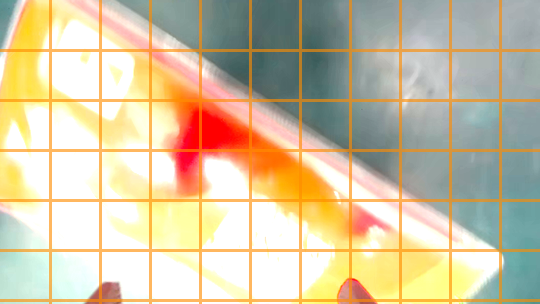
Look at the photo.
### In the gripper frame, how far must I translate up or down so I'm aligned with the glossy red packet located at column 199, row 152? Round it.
Looks like 1 in up.

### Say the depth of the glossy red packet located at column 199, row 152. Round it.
The camera is 4 in from the glossy red packet located at column 199, row 152.

